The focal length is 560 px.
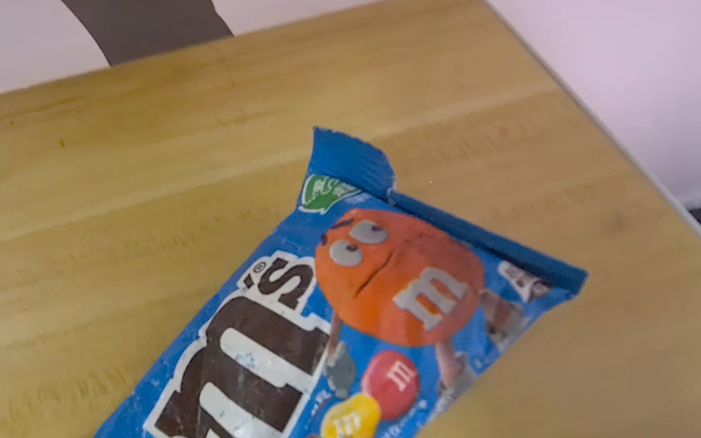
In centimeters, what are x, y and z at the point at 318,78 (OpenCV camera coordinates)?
(-1.1, -4.0, 18.1)

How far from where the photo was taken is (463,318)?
10.6 centimetres

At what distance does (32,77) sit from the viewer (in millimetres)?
206

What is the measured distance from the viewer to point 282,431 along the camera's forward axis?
0.306 feet

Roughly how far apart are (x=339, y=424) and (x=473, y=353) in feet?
0.088

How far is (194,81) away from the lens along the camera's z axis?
0.177 m

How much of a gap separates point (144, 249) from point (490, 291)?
81 mm

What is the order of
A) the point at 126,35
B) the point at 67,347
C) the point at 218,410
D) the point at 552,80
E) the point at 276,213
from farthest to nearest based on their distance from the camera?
the point at 126,35 → the point at 552,80 → the point at 276,213 → the point at 67,347 → the point at 218,410

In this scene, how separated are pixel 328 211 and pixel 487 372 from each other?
47 millimetres

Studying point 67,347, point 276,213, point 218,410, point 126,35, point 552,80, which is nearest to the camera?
point 218,410

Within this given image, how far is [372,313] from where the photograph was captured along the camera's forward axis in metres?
0.105

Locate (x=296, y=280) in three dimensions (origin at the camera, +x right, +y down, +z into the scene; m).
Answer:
(-0.011, 0.011, 0.110)

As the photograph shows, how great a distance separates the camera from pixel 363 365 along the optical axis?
0.328 feet

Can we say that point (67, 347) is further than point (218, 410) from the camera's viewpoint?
Yes

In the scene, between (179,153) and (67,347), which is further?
(179,153)

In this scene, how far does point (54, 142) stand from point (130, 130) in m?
0.023

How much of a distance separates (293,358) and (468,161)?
8.4cm

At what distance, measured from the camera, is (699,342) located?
0.136 m

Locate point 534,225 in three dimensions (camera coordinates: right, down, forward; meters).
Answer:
(0.044, 0.002, 0.152)

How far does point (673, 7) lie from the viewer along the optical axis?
314mm

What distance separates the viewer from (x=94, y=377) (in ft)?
0.369

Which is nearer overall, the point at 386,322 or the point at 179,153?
the point at 386,322

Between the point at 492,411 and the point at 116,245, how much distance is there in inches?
3.73
